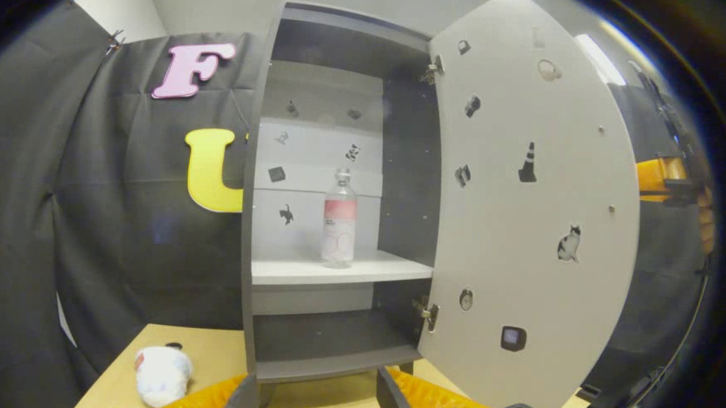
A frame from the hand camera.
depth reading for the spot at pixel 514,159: 14.0 inches
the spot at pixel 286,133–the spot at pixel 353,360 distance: 24.8 inches
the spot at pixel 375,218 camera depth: 29.7 inches
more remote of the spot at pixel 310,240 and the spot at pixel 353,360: the spot at pixel 310,240
